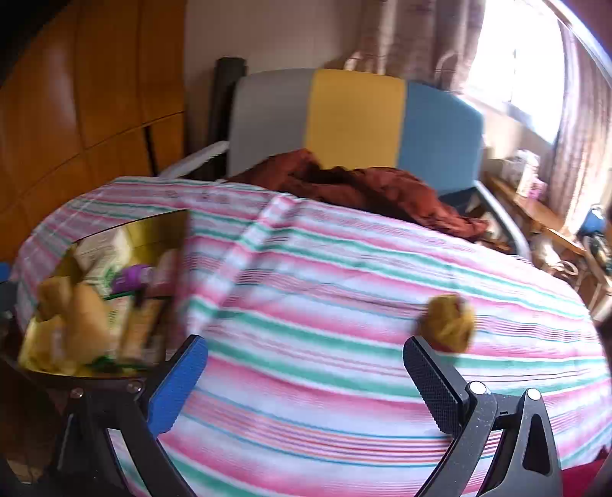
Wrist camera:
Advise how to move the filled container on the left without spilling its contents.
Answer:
Keep it level and move it slowly.
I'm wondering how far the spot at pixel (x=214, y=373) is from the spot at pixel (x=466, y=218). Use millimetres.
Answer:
702 millimeters
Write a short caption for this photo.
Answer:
Robot grippers reach over a table with a striped cloth, a filled container and a small yellowish-brown object.
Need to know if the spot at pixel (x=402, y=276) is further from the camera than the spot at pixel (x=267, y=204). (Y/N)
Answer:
N
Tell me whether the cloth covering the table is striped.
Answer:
Yes, the cloth on the table has stripes.
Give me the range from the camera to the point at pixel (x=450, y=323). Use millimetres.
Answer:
232 millimeters
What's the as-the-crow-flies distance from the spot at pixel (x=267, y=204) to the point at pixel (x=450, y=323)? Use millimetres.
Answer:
383 millimeters
